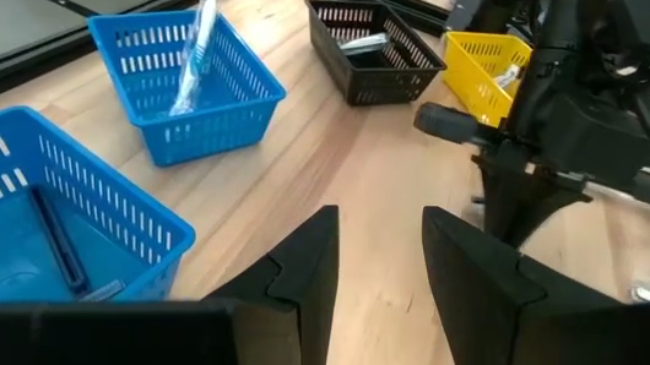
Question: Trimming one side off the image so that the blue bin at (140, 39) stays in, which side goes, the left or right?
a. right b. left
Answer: a

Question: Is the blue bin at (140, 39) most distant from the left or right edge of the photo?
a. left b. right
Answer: b

